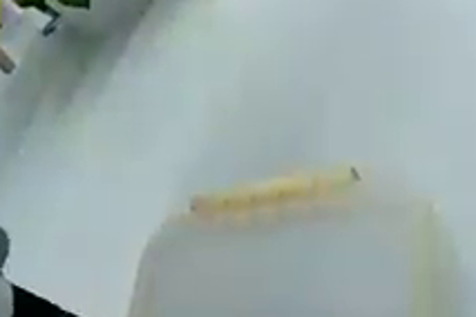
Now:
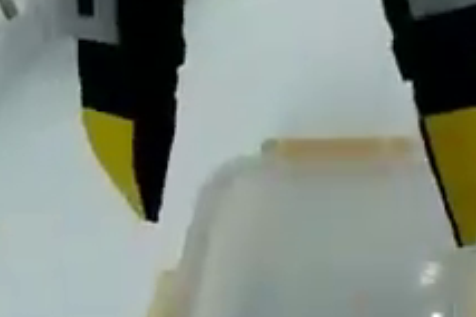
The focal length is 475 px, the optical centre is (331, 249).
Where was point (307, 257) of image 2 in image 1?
[272, 299]
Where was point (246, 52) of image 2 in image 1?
[213, 76]
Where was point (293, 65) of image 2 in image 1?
[257, 84]
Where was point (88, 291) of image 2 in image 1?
out of view
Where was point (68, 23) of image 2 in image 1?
moved
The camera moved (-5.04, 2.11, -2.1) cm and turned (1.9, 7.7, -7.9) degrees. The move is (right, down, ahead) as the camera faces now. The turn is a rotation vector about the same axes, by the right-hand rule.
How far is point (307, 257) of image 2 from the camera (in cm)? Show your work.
In image 1: (272, 299)
Lens distortion: small
With the camera's turn undone = (272, 299) rotated by (-1.9, -7.7, 7.9) degrees = (198, 303)
Disparity in x = 198 - 307 = -109 px
Pixels from centre = 198 - 331 = -133 px
Depth = (focal length × move right - pixels from centre × move ahead) / disparity = (475 × (-5.04) - (-133) × (-2.1)) / (-109) = (-2394 - 279.3) / (-109) = -2673.3 / (-109) = 24.5 cm
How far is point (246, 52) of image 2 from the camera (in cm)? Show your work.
In image 1: (213, 76)
Lens distortion: too large to triangulate
Depth by eye ≈ 35.0 cm
